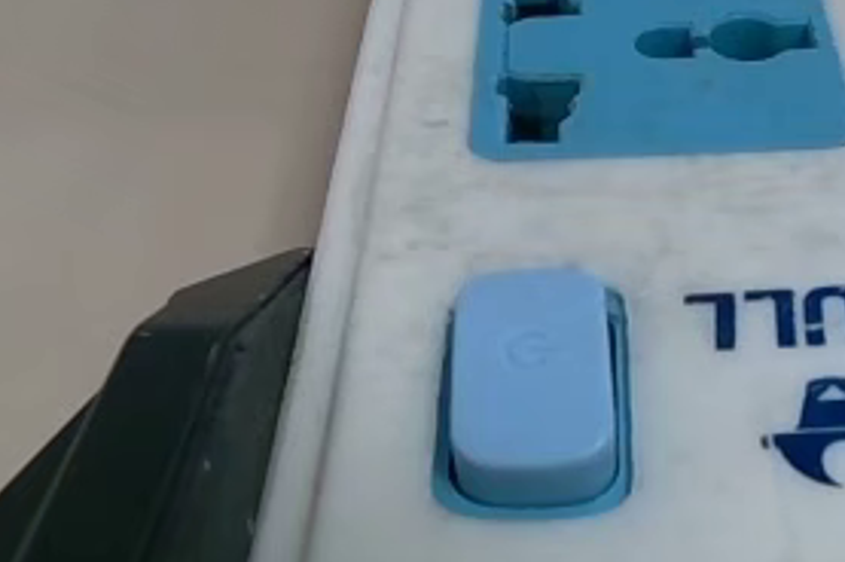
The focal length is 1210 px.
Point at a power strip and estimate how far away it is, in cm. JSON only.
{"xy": [700, 523], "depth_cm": 7.3}
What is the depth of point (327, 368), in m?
0.08
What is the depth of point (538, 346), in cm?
7.9
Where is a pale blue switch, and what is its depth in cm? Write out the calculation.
Pixel: (535, 416)
Endpoints: (449, 389), (614, 389)
Apparent size = 614 - 449 = 165 px
Actual size ≈ 1.0 cm
Distance = focal length × actual size / apparent size = 1210 × 1.0 / 165 = 7.3 cm
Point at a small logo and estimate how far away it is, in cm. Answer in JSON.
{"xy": [834, 413], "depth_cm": 7.8}
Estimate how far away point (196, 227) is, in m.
0.14
